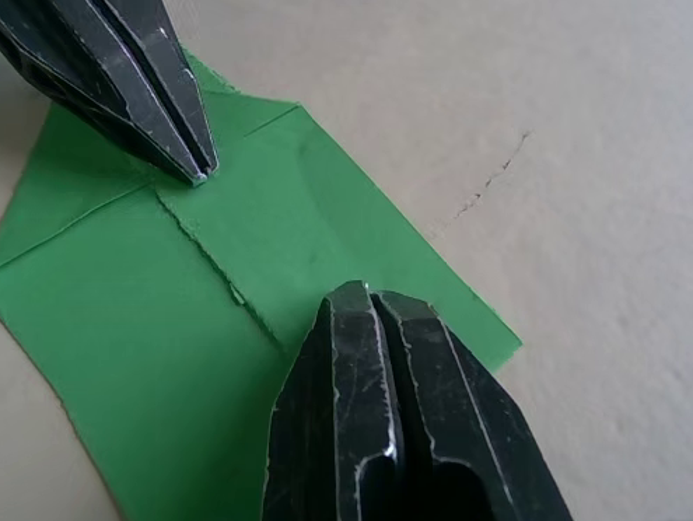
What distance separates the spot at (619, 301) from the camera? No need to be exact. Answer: About 105 mm
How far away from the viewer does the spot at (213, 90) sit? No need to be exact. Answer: About 130 mm
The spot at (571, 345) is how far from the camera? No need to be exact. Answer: About 101 mm
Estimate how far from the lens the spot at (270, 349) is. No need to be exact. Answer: About 102 mm
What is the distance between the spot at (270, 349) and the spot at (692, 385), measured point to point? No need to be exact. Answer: About 75 mm
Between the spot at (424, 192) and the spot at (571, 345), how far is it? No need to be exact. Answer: About 42 mm
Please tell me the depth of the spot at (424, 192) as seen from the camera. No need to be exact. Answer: About 117 mm
